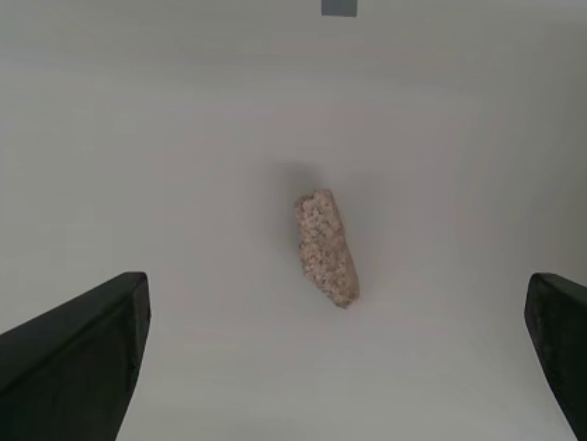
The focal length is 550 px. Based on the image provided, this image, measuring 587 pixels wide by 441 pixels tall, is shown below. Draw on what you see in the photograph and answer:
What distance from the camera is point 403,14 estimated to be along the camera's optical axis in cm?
33.7

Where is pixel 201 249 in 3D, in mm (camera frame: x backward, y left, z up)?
(-327, 54, -17)

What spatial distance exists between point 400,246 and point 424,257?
1.6cm

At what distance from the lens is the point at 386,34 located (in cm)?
33.6

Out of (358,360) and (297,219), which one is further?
(358,360)

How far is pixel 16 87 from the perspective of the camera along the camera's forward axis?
330 mm

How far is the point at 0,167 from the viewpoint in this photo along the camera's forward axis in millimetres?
327

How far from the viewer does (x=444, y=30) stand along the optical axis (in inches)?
13.26

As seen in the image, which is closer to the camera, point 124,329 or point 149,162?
point 124,329

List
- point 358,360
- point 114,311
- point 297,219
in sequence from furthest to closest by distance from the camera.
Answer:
point 358,360, point 297,219, point 114,311

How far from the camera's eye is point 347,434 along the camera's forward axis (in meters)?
0.32

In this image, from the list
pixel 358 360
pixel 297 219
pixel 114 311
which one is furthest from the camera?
pixel 358 360

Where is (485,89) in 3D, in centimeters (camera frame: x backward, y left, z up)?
(-33.5, -11.7, 8.0)

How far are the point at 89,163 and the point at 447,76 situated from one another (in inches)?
8.79

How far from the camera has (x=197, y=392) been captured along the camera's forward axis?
32.2 cm

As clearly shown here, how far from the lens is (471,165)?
333 millimetres

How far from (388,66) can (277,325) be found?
16.9 cm

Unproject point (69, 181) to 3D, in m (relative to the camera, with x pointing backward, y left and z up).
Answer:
(-0.327, 0.134, 0.023)

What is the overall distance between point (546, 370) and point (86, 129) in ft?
0.98

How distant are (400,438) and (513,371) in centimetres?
7.7

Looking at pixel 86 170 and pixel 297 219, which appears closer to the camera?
pixel 297 219

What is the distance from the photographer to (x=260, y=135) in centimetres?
33.1

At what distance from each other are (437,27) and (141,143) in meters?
0.19
